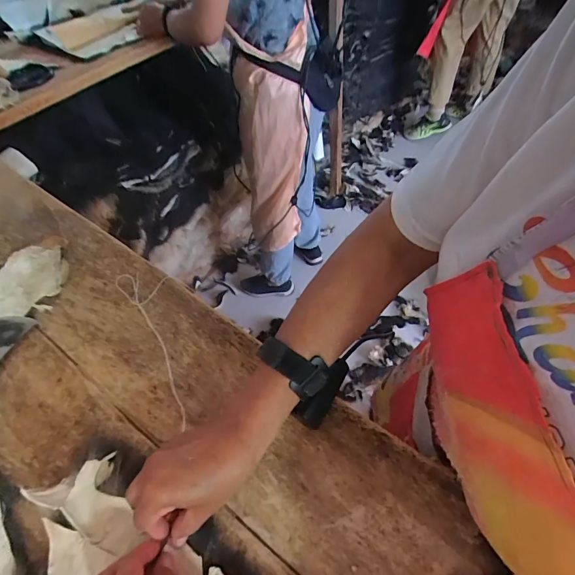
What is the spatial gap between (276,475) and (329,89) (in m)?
0.940

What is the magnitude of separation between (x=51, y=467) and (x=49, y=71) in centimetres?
84.1

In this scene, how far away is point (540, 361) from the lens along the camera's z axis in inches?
7.67

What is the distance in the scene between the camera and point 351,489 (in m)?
0.348

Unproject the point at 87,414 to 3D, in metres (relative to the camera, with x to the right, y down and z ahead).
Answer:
(-0.213, 0.136, 0.407)

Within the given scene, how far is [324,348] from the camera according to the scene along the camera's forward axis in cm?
32.4

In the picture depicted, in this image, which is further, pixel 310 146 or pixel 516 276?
pixel 310 146

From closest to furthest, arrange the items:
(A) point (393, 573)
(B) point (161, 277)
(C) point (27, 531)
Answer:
1. (A) point (393, 573)
2. (C) point (27, 531)
3. (B) point (161, 277)

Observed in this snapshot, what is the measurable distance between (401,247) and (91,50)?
0.941 m

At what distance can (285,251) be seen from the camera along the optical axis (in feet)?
4.558

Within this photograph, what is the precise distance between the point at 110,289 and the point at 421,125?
1.777m

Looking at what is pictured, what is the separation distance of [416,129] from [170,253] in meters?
1.311

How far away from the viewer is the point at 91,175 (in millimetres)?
1052

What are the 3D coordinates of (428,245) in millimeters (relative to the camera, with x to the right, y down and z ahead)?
(110, -33, 295)

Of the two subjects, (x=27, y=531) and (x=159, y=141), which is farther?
(x=159, y=141)

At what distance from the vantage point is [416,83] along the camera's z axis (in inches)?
81.86

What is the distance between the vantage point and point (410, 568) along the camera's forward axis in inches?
12.26

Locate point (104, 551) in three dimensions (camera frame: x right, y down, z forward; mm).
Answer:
(-156, 225, 324)

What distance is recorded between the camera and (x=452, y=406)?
10.09 inches

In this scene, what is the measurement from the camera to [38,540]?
347 mm

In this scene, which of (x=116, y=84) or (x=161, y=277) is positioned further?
(x=116, y=84)

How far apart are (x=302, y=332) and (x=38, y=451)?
0.304 m

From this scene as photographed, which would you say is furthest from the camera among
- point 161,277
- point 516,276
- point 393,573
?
point 161,277
